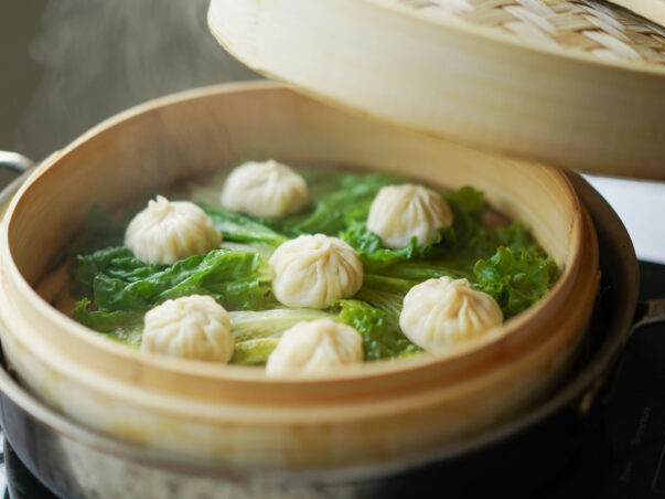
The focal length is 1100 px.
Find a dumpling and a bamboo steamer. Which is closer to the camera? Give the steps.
Dumpling: pixel (447, 312), depth ≈ 49.5 cm
Bamboo steamer: pixel (244, 395), depth ≈ 41.1 cm
Compare the depths: 41.1 < 49.5
Closer to the camera: bamboo steamer
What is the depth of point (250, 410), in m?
0.410
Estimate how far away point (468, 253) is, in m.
0.584
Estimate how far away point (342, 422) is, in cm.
40.7
